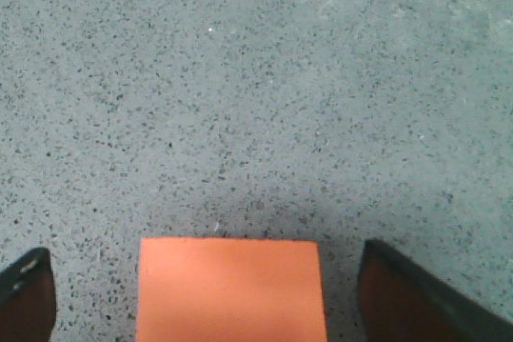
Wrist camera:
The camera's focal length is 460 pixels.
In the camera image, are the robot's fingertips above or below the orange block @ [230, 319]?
above
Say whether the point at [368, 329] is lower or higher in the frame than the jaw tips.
lower
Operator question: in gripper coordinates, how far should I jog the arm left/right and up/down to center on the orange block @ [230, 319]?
right by 0.5 centimeters / down by 2.9 centimeters
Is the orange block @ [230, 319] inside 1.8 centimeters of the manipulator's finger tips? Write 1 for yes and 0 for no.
0
